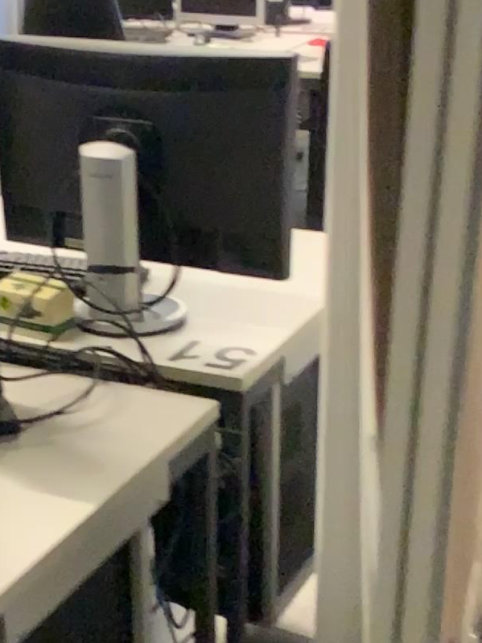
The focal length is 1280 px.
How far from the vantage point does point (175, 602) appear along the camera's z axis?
1961mm

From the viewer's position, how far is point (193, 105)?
2037 mm

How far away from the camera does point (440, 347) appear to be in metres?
1.01

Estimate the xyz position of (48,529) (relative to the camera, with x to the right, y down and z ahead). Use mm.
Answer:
(-229, 247, 1499)

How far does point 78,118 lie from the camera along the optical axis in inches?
83.4

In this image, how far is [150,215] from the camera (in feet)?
6.97

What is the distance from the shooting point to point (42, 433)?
175 centimetres

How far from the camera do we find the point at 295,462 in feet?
7.46

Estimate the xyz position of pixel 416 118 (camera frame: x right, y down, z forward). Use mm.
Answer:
(129, -150, 975)

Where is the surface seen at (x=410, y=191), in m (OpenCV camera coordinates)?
(0.13, -0.10, 1.00)

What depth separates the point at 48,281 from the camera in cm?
219

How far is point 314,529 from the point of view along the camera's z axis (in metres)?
1.91
